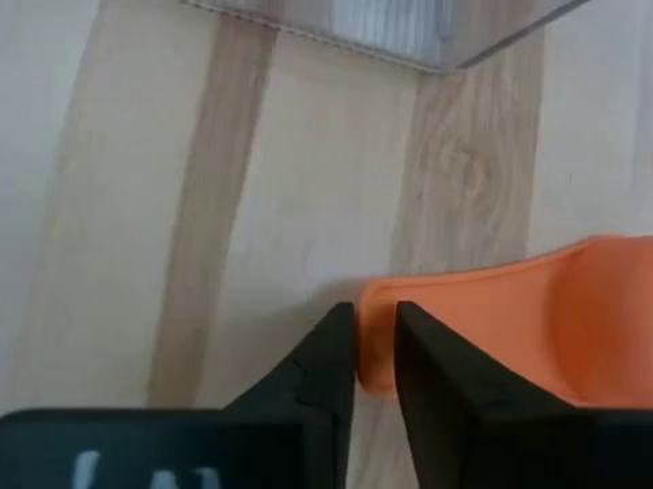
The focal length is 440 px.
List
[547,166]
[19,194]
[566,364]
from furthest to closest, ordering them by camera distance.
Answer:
[547,166]
[566,364]
[19,194]

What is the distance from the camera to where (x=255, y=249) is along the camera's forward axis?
112 mm

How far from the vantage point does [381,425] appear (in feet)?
0.38

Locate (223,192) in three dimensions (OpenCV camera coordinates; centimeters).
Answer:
(-2.6, -1.3, 11.2)

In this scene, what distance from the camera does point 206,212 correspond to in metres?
0.11

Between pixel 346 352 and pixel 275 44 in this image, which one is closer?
pixel 346 352

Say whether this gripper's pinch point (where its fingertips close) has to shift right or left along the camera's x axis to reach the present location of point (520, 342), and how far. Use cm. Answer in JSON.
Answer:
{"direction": "right", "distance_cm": 4.2}

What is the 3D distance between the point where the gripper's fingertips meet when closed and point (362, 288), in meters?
0.01

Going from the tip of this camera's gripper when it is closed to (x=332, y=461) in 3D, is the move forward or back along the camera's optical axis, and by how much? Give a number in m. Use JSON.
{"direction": "back", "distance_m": 0.047}

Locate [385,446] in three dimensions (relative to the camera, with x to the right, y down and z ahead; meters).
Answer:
(0.016, 0.054, 0.117)

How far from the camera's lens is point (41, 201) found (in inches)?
3.90

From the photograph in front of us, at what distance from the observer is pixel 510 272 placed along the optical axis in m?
0.13

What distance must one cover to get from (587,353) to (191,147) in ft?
0.38

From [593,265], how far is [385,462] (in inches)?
3.10

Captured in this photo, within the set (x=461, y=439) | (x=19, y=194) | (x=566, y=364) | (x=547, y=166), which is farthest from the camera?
(x=547, y=166)

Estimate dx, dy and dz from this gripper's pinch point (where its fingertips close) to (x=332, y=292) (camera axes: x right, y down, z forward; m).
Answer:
(-0.010, -0.006, 0.008)

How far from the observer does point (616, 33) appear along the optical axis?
0.537 feet

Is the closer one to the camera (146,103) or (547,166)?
(146,103)

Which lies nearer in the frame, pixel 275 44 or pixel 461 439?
pixel 461 439

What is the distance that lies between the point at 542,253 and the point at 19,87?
0.15 meters

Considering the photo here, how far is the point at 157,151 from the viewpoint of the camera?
108 mm

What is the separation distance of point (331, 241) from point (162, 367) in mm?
52

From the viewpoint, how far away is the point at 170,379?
10.3 centimetres

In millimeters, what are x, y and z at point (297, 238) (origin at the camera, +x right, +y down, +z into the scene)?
(-8, -2, 116)

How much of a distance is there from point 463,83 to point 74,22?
109 millimetres

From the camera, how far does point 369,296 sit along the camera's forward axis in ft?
0.38

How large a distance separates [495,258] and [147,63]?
0.11 meters
